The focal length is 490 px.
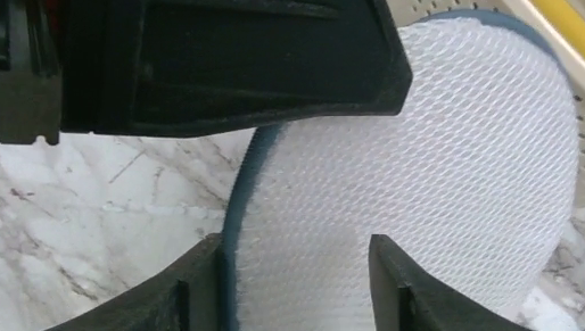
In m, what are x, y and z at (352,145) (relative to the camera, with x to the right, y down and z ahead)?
(0.016, -0.005, 0.133)

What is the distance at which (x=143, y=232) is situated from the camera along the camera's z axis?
32.3 cm

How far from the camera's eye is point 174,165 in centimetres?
33.4

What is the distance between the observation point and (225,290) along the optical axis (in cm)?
13.1

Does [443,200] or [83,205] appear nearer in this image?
[443,200]

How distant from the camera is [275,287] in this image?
13.5cm

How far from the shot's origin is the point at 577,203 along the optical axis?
32.2 cm

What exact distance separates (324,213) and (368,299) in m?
0.035

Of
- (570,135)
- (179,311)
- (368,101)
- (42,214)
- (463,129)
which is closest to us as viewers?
(179,311)

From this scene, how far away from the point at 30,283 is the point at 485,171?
0.282 meters

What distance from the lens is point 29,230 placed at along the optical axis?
0.318 m

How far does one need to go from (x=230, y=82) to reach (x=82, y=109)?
3.2cm

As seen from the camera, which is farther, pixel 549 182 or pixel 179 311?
pixel 549 182

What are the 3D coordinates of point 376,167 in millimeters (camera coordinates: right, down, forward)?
(24, 1, 138)

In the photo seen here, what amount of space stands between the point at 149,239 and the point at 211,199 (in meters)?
0.047

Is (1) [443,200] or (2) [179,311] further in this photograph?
(1) [443,200]

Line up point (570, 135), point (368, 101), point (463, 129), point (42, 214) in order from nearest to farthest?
point (368, 101) < point (463, 129) < point (570, 135) < point (42, 214)

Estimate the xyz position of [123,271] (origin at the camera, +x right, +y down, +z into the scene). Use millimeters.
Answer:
(-107, 67, 317)

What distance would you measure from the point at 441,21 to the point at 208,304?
9.7 centimetres

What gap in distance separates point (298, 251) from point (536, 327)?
271 millimetres

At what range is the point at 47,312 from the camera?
0.308 m

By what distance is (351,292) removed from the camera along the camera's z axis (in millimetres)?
146

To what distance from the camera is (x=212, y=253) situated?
0.126 m
